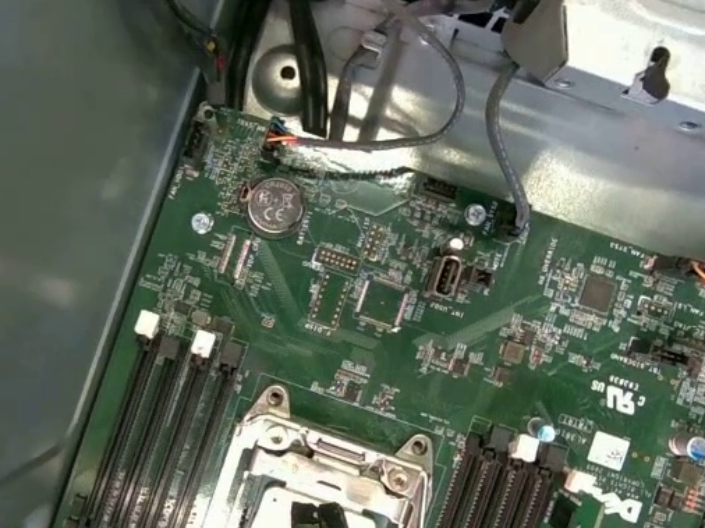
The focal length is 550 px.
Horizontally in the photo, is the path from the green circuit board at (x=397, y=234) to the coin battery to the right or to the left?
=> left
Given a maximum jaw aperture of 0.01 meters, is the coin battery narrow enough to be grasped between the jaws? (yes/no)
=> no
